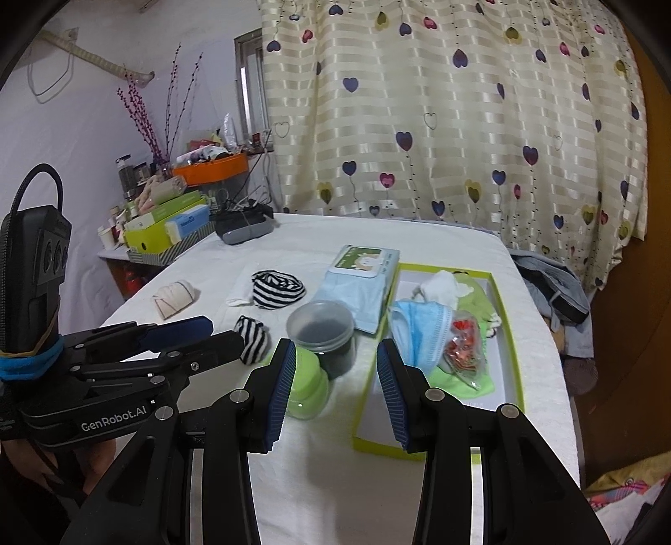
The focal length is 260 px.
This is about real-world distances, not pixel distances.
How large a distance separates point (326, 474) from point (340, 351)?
12.1cm

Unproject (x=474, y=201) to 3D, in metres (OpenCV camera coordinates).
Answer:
(0.447, -0.255, 0.706)

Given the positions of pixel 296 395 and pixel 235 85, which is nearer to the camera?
pixel 296 395

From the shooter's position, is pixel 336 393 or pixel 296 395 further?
pixel 336 393

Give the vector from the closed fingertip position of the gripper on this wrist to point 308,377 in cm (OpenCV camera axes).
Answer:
(-2.2, 4.4, 7.6)

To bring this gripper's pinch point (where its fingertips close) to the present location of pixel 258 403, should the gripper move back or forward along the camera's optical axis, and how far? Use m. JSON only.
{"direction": "back", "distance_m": 0.053}

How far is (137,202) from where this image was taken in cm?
85.9

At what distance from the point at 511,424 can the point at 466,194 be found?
2.656 feet

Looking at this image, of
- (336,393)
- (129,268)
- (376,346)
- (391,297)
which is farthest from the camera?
(129,268)

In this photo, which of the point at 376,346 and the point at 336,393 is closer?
the point at 336,393

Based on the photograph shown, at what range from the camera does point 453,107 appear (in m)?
0.563

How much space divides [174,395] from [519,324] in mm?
387

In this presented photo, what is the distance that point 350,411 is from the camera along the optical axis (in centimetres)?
23.0

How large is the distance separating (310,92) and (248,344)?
0.713 meters

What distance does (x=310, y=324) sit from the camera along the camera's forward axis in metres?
0.261

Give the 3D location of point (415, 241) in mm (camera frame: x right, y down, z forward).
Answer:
(172, -84, 522)

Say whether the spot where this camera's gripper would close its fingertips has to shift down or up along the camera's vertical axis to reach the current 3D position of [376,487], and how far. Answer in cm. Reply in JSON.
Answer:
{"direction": "down", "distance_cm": 13.5}

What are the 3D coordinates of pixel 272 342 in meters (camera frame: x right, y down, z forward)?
(-0.079, 0.079, 0.322)

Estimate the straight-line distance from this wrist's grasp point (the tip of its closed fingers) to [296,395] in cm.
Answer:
9.7

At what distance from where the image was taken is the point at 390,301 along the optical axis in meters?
0.324

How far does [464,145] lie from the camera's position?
0.622 meters

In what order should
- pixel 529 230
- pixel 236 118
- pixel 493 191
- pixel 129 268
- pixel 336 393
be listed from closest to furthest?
pixel 336 393 < pixel 493 191 < pixel 529 230 < pixel 236 118 < pixel 129 268

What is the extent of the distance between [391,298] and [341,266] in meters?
0.075

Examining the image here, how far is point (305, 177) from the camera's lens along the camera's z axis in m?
0.761

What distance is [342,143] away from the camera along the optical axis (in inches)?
27.51

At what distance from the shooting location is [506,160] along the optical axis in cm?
57.4

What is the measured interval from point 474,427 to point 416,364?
0.526 ft
